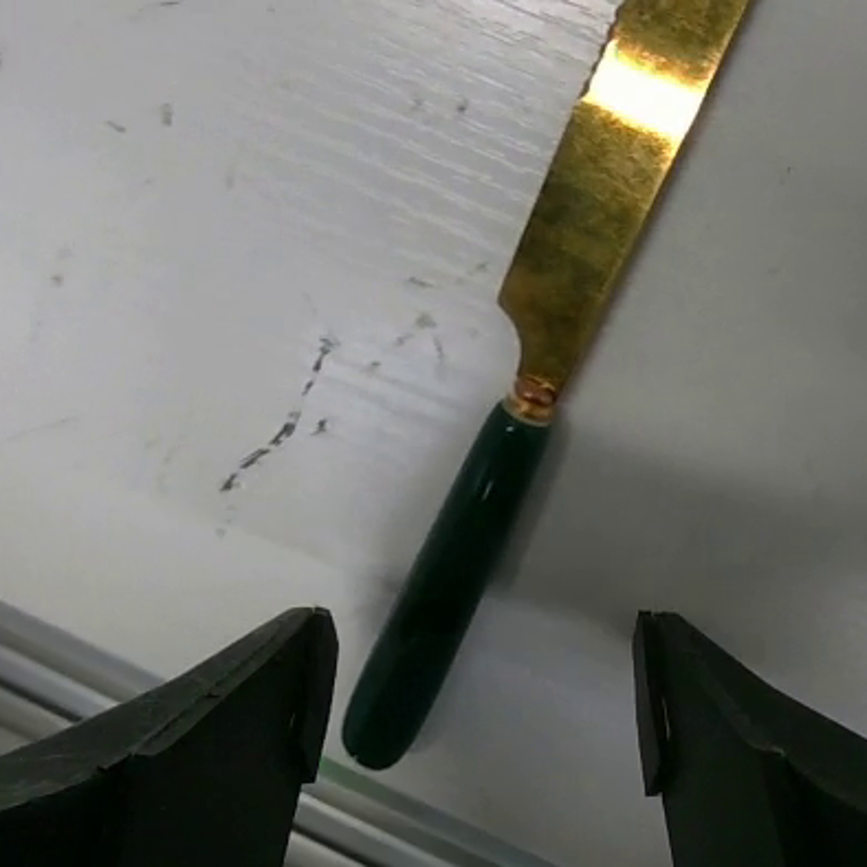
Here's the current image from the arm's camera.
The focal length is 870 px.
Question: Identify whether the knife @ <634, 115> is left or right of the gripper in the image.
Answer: Right

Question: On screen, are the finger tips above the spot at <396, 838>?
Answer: Yes

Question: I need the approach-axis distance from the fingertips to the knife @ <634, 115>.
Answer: 1.4 inches

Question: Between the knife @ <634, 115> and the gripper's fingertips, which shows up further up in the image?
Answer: The knife @ <634, 115>

